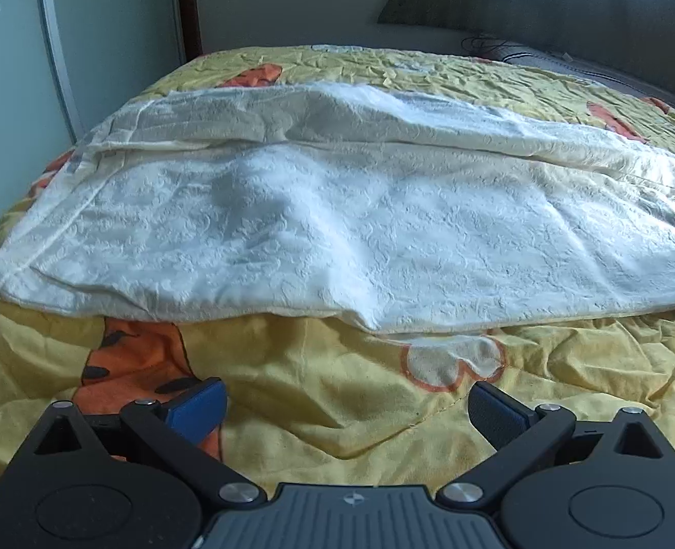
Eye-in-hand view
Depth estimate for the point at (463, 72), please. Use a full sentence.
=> From the viewpoint of this photo, the point at (463, 72) is 57.9 cm away.
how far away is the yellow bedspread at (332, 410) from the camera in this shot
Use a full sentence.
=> The image puts the yellow bedspread at (332, 410) at a depth of 16.1 cm.
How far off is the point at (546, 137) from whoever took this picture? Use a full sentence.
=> The point at (546, 137) lies at roughly 30.8 cm from the camera.
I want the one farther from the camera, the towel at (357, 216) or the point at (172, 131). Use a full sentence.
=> As for the towel at (357, 216) and the point at (172, 131), the farther away is the point at (172, 131).
